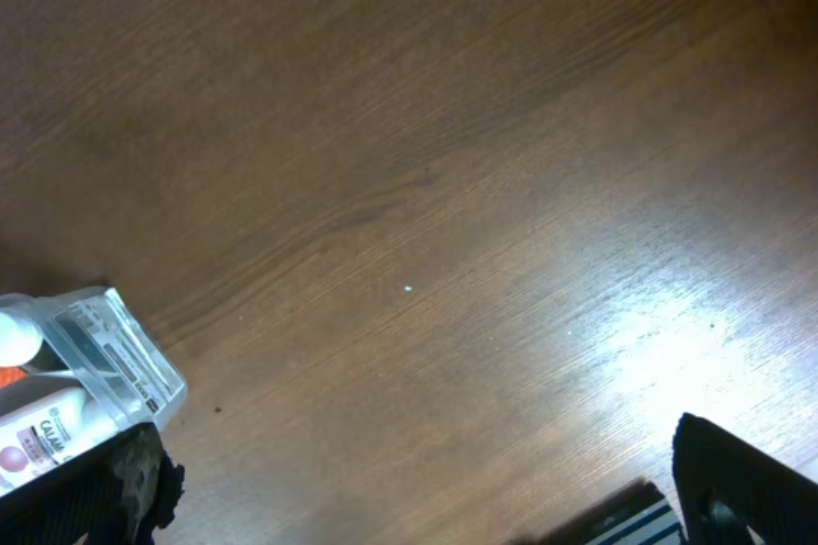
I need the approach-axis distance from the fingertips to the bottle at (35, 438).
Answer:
7.9 inches in the pointing direction.
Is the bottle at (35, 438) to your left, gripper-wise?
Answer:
Yep
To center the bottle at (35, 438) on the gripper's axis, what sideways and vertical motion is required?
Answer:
Move 10.6 inches to the left and 7.5 inches down.
